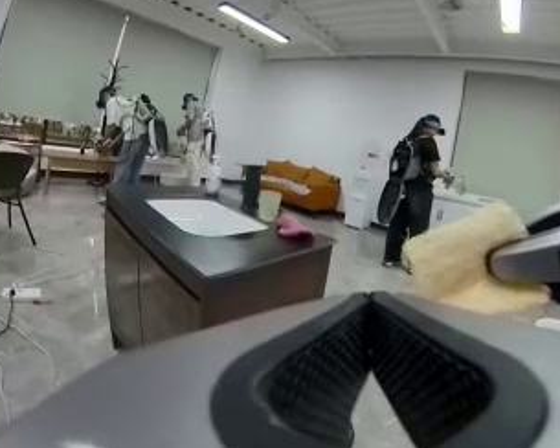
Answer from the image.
How far from the camera would you say point (x=158, y=215) is in meters? Digits only.
=> 0.89
Distance of point (x=509, y=136) from the lens in meters? Digits only.
=> 2.56
Is point (x=292, y=191) farther from the camera than the scrubber at (x=459, y=254), or is it the other way around?
=> point (x=292, y=191)
Can you tell how far point (x=335, y=87) is from the camera in meters? Digits only.
=> 4.10
Compute the depth of point (x=382, y=120) in camera coordinates. In meters, please. Digits only.
=> 3.63
How far does point (x=537, y=116) lie from the point of view of this shot in meters? Digits only.
=> 2.26
Distance of point (x=123, y=199) from the lens in meters? Digits only.
=> 0.99
